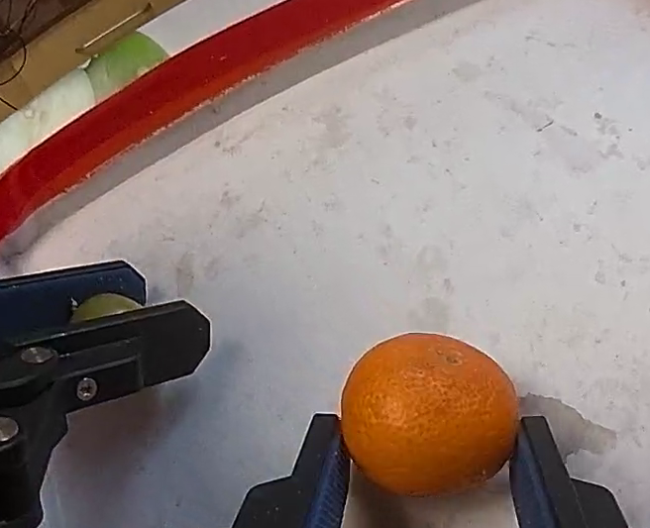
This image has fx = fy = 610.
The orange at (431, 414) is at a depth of 104 mm.
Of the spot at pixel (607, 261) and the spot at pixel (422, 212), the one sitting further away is the spot at pixel (422, 212).
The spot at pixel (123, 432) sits 159 mm from the camera.
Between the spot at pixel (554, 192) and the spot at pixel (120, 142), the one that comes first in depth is the spot at pixel (554, 192).
